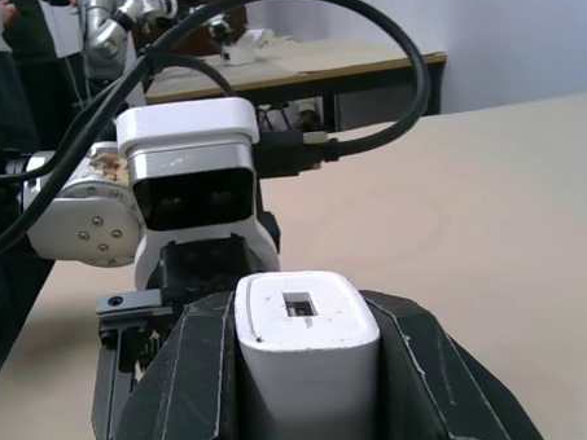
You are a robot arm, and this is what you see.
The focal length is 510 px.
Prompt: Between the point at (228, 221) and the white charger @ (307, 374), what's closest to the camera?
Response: The white charger @ (307, 374)

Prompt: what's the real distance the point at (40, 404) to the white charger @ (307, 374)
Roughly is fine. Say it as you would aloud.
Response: Twenty-four centimetres

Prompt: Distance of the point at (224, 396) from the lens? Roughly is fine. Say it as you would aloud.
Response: Six centimetres

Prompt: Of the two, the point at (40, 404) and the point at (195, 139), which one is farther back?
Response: The point at (40, 404)

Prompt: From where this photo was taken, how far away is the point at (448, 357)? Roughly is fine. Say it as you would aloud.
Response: Seven centimetres

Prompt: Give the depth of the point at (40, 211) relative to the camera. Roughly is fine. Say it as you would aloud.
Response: Eighteen centimetres

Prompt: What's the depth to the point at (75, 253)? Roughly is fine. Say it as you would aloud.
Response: Twenty-seven centimetres

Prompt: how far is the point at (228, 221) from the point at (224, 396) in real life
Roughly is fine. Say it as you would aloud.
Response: Fifteen centimetres

